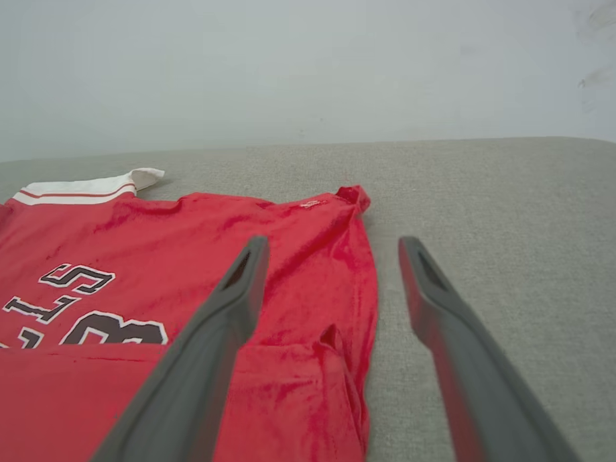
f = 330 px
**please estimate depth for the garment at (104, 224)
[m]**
0.325 metres.

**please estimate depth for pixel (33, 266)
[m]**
0.301 metres.

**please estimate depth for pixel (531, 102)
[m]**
0.508 metres.

